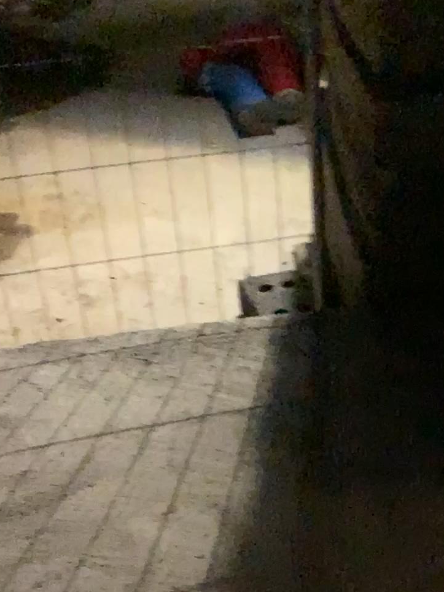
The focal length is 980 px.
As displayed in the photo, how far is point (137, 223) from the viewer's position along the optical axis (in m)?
4.48

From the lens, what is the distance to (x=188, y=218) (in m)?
4.50

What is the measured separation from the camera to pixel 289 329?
112 inches

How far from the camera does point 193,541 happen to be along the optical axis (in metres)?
2.02

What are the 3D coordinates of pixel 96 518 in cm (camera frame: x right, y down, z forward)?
(-28, 49, 213)

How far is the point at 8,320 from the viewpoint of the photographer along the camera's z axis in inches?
148

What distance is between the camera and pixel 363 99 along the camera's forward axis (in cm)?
298

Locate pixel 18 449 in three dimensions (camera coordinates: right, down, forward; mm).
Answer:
(-503, 379, 2418)

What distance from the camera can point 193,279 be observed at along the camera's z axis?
12.9 ft

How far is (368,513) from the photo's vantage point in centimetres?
203

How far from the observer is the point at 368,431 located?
232 cm

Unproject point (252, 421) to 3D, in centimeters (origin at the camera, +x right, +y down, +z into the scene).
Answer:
(8, 31, 242)
